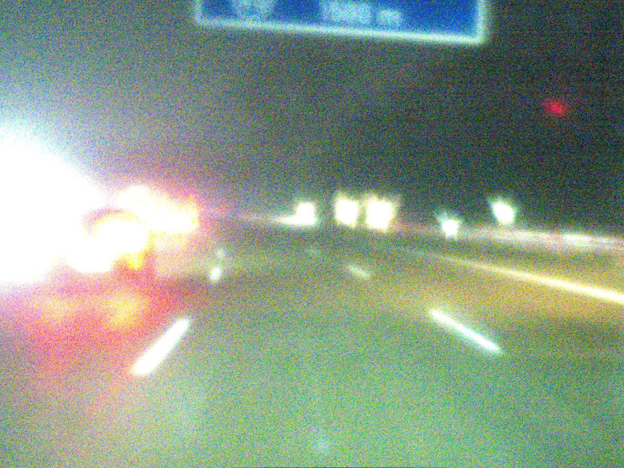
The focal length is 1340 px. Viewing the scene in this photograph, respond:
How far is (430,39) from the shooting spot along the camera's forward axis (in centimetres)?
2997

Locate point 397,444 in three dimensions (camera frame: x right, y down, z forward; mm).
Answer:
(561, 1374, 8799)

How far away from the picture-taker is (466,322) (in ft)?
59.4

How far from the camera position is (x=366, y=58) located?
29959 millimetres

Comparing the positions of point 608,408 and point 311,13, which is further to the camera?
point 311,13

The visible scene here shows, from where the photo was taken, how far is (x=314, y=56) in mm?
29942

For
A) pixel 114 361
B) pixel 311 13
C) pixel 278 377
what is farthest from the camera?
pixel 311 13

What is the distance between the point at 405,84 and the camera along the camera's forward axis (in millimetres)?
30087

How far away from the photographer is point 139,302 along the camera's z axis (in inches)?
945

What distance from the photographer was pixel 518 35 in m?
29.9

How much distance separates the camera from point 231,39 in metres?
29.8

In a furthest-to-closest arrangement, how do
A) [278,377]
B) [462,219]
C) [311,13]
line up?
[462,219]
[311,13]
[278,377]

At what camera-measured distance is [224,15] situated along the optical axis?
2977 centimetres

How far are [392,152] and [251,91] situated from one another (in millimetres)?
3465

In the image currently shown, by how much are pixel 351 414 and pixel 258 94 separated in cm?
2049

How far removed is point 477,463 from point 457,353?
6.51m

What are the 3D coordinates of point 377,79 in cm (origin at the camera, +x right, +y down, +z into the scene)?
(147, -345, 3006)

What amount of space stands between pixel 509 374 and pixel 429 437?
12.6ft

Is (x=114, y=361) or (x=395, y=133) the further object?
(x=395, y=133)

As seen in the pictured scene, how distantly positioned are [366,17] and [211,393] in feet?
64.9

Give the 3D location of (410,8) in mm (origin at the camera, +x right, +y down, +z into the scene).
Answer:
(2195, -5012, 29898)

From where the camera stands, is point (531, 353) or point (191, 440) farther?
point (531, 353)

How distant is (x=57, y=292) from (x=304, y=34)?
923 cm
